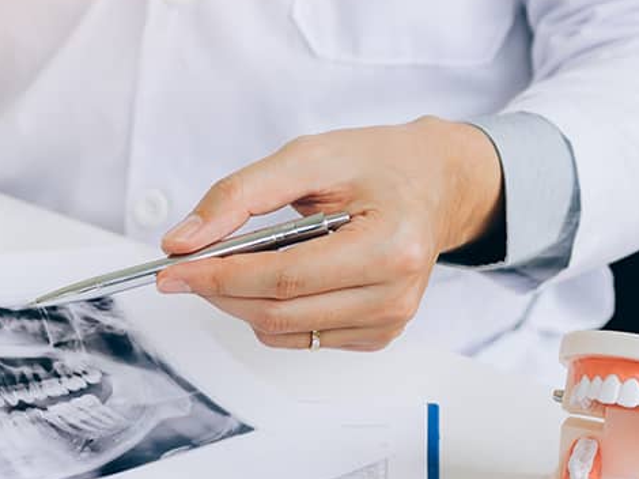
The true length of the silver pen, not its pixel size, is 133 millimetres.
